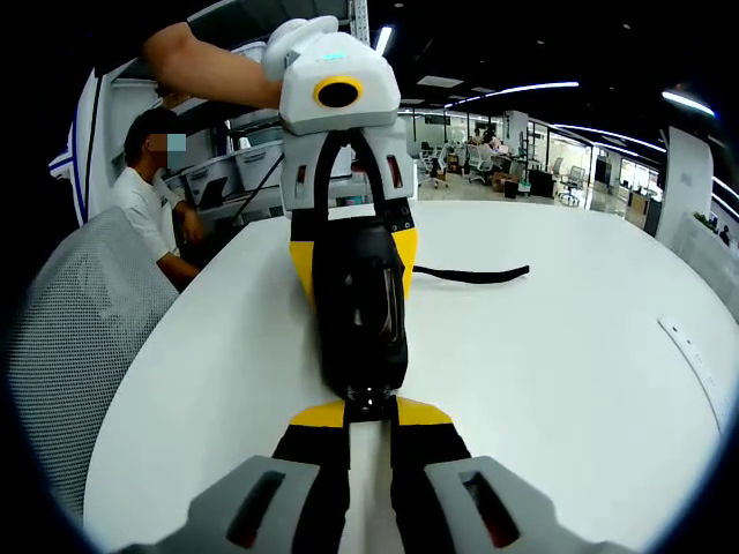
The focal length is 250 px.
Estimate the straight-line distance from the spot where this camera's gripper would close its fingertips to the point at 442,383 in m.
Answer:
0.039

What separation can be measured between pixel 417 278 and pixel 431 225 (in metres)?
0.160

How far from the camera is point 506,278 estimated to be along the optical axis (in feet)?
0.712

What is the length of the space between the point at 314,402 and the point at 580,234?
50.4 cm

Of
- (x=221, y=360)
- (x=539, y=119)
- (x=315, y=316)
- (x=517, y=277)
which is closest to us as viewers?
(x=221, y=360)

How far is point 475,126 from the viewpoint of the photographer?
4643 mm

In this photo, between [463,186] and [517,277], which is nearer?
[517,277]

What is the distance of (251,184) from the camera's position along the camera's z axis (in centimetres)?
105.8

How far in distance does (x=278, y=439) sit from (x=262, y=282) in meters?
0.183

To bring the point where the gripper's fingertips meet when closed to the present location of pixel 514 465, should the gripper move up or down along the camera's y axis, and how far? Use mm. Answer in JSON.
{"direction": "down", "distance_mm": 31}

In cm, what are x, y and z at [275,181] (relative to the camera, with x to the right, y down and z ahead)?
(-49.0, -51.1, 106.5)

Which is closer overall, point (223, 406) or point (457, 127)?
point (223, 406)

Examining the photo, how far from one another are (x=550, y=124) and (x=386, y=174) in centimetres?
673.4

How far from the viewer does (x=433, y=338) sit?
17.0 centimetres

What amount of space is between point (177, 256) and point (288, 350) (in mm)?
1044

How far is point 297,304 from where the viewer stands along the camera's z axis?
21.5 cm

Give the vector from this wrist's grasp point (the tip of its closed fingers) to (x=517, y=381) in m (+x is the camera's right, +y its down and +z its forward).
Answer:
(0.088, 0.000, 0.003)

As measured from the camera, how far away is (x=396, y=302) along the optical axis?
0.377 ft

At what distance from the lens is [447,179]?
4398mm

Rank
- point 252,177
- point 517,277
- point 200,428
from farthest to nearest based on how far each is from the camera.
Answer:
point 252,177 → point 517,277 → point 200,428

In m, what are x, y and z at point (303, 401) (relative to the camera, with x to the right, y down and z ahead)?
(-0.043, 0.070, 0.131)

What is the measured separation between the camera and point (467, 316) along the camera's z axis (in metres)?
0.186

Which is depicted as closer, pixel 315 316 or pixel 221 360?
pixel 221 360

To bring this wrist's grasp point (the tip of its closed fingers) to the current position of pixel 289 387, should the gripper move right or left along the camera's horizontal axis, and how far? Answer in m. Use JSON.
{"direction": "left", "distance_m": 0.058}

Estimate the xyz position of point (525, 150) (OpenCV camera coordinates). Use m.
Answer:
(3.091, -2.737, 3.719)

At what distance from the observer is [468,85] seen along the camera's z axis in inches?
147.35

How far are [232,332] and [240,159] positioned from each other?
1.176 m
